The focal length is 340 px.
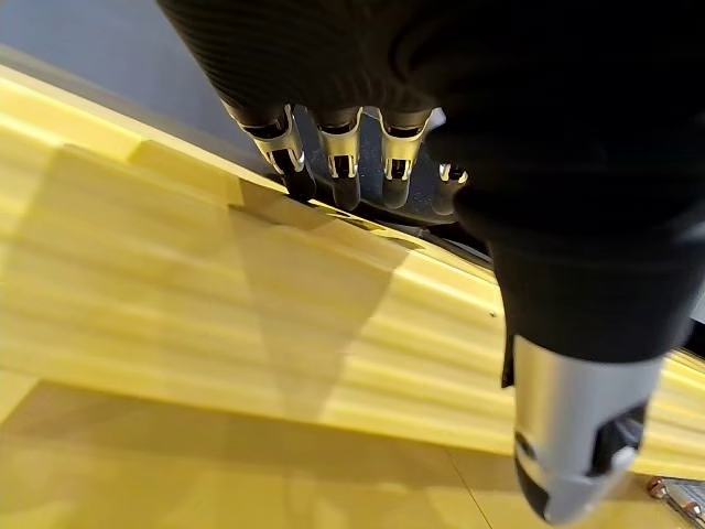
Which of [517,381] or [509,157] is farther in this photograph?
[517,381]

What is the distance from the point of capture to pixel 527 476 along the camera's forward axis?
7.9 cm

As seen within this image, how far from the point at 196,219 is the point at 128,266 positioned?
0.024 m

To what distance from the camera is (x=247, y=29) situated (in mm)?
62

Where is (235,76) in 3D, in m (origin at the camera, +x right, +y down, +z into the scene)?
(-0.028, -0.046, 0.077)

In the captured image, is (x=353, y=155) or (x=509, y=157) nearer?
(x=509, y=157)

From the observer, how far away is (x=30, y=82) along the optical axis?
86 mm

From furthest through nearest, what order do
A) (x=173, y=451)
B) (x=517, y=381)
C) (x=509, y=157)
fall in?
(x=173, y=451), (x=517, y=381), (x=509, y=157)

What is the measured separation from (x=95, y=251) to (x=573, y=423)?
0.411 ft

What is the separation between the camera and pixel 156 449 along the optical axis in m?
0.164

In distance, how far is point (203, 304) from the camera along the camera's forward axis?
0.112m

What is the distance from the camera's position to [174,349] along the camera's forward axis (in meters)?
0.116

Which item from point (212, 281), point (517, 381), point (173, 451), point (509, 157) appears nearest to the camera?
point (509, 157)

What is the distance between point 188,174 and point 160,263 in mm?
28

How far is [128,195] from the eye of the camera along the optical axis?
9.5 cm

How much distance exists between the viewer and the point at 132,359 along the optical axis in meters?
0.114

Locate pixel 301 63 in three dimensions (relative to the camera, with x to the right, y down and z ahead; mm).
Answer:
(-12, -44, 69)

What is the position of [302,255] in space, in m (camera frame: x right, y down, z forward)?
(-0.019, -0.010, 0.113)

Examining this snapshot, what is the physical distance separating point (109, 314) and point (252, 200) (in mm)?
56

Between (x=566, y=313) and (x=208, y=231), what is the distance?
95 mm

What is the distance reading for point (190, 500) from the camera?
0.154 m
